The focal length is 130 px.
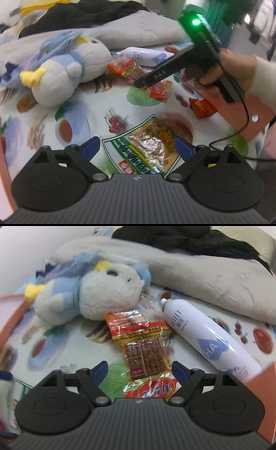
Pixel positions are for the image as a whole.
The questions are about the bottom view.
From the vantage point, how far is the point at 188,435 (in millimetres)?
33

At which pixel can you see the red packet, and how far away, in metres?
(152, 389), 0.167 metres

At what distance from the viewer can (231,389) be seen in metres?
0.055

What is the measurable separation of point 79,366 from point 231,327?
1.172ft

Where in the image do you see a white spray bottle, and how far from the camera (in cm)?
[207,336], 18.8 cm

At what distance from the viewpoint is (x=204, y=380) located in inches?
3.15

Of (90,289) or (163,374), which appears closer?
(163,374)

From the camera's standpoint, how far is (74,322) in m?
0.269

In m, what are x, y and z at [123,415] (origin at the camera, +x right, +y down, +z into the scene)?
(-0.007, 0.035, 0.046)

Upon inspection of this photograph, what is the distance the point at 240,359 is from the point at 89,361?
0.837ft

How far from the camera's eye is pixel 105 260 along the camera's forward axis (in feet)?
0.722

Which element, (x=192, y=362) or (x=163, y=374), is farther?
(x=192, y=362)

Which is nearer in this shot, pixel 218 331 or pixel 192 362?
pixel 218 331

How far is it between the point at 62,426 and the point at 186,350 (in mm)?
230

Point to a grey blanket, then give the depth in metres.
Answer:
[198, 272], 0.292 metres

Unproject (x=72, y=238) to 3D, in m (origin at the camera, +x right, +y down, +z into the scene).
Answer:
(-0.721, -1.018, 0.940)

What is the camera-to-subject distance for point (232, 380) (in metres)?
0.066

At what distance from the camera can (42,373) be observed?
0.623 ft

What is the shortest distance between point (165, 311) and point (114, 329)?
114 millimetres

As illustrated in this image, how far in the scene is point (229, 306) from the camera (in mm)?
290
